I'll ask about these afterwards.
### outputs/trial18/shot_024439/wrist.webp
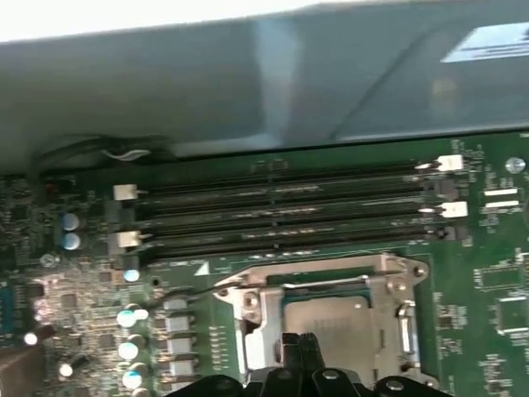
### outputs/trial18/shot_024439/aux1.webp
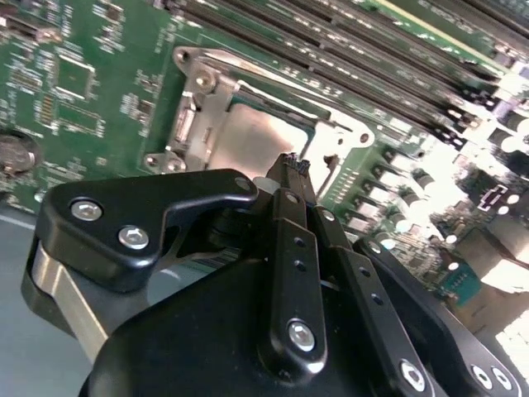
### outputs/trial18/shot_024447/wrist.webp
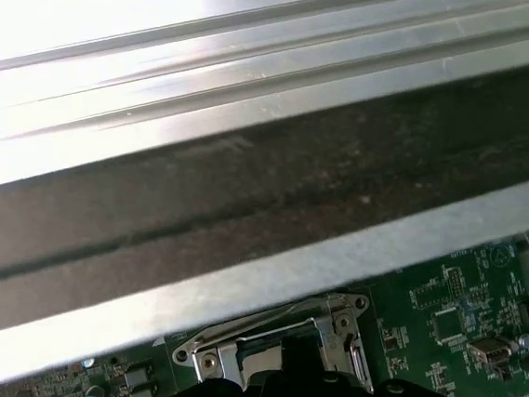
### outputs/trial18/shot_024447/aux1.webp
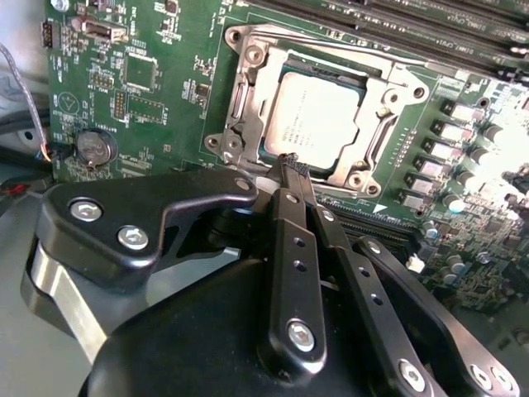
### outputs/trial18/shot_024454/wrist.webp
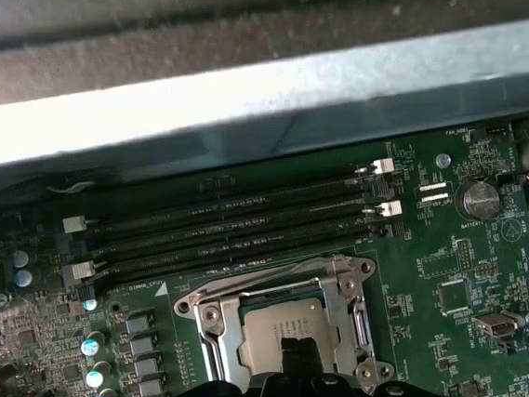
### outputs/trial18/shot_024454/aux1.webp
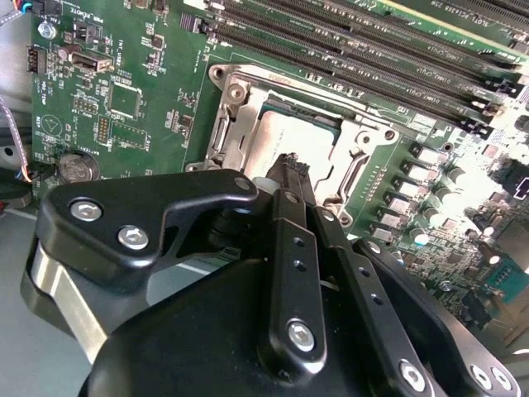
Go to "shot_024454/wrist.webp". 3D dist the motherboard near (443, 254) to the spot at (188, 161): 5.5 inches
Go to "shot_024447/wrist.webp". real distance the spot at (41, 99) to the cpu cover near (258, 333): 6.7 inches
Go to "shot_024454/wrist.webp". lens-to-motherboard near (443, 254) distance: 7.5 inches
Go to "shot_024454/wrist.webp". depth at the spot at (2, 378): 6.6 inches
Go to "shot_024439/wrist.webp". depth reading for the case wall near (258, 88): 3.6 inches
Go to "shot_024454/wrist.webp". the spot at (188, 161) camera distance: 6.8 inches
